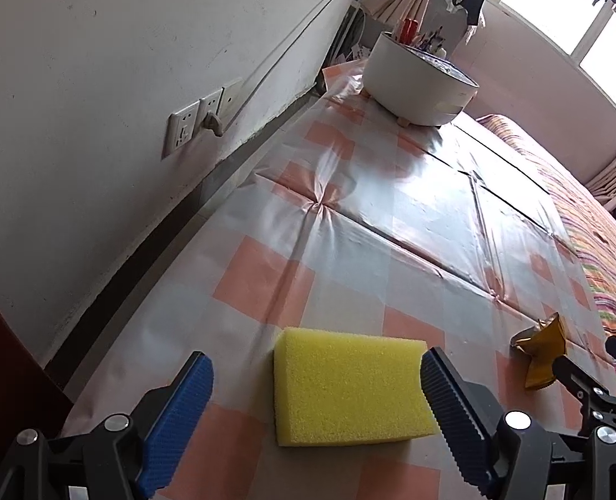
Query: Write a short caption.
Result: A robot gripper is poised around a yellow block on a shiny checked sheet.
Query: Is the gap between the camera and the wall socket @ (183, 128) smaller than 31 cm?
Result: No
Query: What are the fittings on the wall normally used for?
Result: Plugging in electrical devices
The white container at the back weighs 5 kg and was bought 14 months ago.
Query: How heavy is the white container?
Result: The white container weighs 5 kg.
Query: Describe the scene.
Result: A yellow rectangular block lies on a surface covered with a shiny, creased, checked sheet, between the dark jaws of a gripper. A rounded white container stands farther back, and a small gold-coloured object is on the right. A pale wall with electrical sockets runs along the left, and bright window light comes in at the top right.
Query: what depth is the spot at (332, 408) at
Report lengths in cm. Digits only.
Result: 14.5
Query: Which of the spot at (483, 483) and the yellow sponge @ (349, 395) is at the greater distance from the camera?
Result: yellow sponge @ (349, 395)
